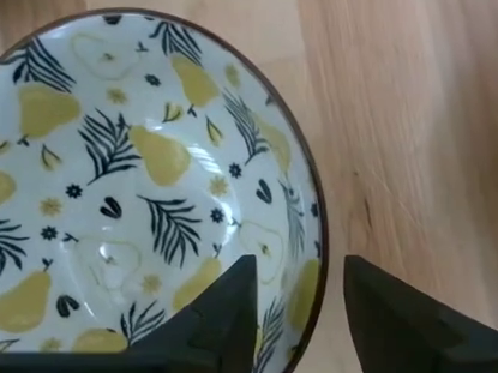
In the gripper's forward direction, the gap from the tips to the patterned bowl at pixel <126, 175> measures 1.6 inches.
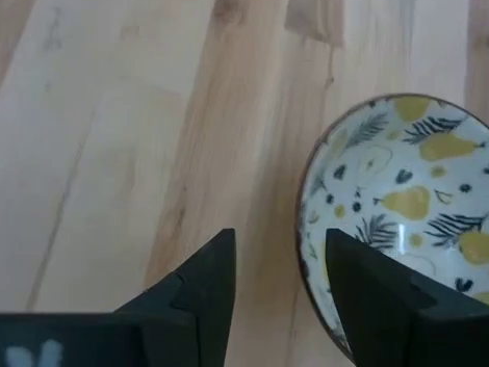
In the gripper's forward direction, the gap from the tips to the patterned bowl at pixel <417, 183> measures 2.9 inches.
